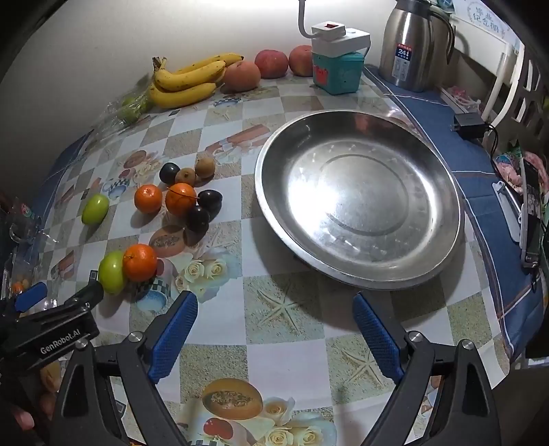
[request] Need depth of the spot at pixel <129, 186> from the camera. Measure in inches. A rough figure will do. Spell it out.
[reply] Ten inches.
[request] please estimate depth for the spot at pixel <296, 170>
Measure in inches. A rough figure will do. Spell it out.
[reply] Nine inches.
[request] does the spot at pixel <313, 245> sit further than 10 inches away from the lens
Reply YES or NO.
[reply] NO.
